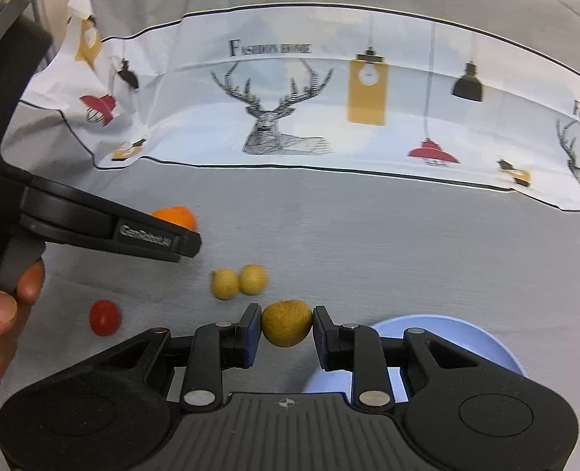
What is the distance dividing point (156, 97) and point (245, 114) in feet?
0.57

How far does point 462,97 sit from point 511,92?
9.8 centimetres

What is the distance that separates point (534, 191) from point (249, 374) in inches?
17.67

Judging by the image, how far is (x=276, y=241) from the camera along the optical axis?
300 millimetres

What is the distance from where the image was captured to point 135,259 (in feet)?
0.94

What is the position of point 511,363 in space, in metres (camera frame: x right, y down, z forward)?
(0.181, 0.103, 0.176)

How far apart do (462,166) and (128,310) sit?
1.490 ft

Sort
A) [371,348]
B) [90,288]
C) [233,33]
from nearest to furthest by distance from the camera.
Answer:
[371,348] < [90,288] < [233,33]

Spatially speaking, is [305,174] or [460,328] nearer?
[460,328]

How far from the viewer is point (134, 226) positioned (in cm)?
10.9

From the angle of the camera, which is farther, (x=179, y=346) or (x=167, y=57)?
(x=167, y=57)

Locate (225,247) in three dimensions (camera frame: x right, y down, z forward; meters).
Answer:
(-0.065, 0.012, 0.296)

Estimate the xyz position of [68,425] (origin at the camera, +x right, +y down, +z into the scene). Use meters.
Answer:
(-0.043, 0.037, 0.037)

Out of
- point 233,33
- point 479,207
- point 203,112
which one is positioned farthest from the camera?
point 203,112

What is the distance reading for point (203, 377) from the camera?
0.06m

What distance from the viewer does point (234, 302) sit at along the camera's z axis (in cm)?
25.7

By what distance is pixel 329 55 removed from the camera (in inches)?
15.58

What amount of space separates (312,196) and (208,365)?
0.28m

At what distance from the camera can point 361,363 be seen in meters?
0.07

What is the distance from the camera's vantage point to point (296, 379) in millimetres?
209

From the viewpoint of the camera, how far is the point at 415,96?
0.41 meters

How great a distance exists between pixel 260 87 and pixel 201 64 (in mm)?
107

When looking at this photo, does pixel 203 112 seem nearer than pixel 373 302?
No
